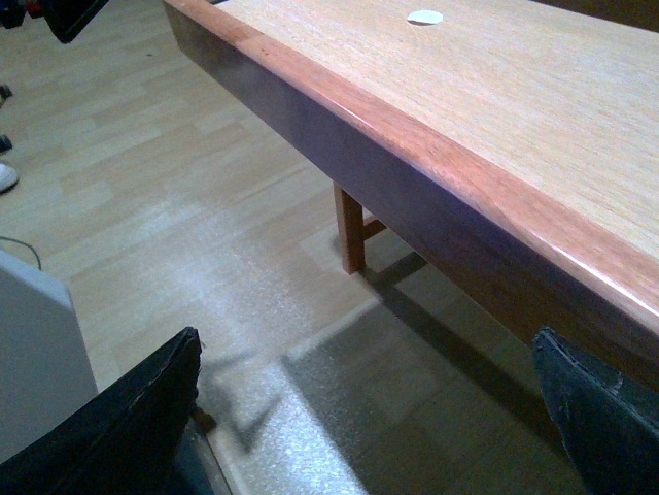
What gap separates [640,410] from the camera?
0.070 metres

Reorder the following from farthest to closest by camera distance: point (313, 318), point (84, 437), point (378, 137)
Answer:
point (313, 318)
point (378, 137)
point (84, 437)

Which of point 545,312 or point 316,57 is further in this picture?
point 316,57

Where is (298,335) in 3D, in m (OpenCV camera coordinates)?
(-0.070, 0.185, 0.912)

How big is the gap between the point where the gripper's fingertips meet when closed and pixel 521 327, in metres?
0.066

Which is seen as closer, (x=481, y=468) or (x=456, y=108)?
(x=456, y=108)

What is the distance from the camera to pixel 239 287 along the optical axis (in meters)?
1.013

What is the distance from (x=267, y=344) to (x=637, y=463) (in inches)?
34.34

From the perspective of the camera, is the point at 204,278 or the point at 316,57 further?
the point at 204,278

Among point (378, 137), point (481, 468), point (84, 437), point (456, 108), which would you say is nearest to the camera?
point (84, 437)

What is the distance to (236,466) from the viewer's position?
758 mm

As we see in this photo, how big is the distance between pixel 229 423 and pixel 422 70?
0.764 m

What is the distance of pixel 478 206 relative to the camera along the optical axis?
13.0cm

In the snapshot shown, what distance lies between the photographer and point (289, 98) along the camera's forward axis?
0.206 m

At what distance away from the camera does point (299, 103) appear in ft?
0.656

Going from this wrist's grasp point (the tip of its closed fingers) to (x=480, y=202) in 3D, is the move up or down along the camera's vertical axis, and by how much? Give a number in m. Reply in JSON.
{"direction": "up", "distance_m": 0.038}

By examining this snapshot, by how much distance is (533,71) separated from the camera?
227 mm

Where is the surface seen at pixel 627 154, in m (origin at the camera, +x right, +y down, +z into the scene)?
(0.127, -0.042, 0.173)

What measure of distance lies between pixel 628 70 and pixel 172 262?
1.055 meters

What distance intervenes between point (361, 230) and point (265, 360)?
0.357 m

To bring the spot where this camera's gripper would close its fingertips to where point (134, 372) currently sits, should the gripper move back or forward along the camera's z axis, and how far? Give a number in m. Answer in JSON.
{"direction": "back", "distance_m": 0.020}

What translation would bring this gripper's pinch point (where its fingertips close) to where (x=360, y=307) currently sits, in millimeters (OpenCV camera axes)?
(63, 104, 841)

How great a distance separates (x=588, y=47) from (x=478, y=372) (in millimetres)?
707

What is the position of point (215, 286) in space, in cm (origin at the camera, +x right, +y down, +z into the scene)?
(-28.4, 8.4, 102.2)

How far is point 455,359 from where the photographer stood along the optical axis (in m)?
0.847

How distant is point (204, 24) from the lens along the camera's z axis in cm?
26.4
